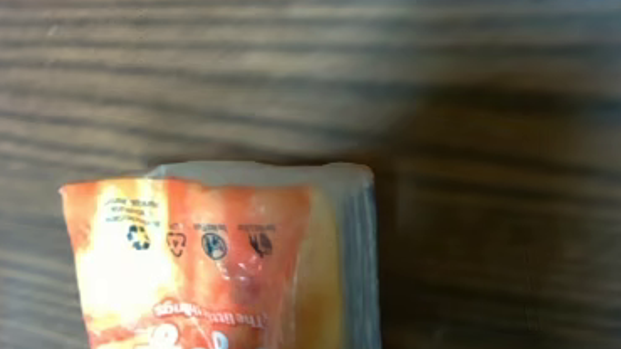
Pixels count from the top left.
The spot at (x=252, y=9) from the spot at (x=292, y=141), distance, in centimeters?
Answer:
~2.6cm
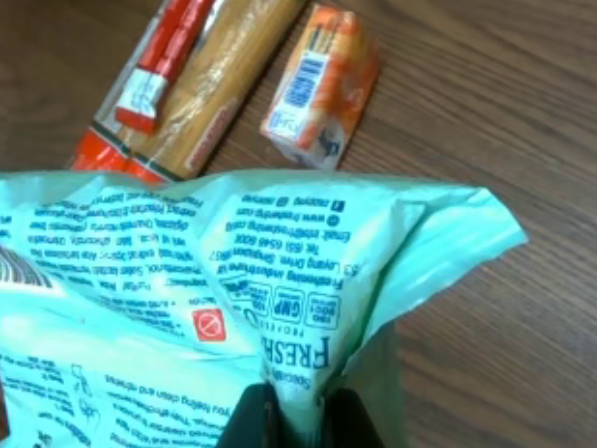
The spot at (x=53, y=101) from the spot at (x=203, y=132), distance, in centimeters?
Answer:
~15.0cm
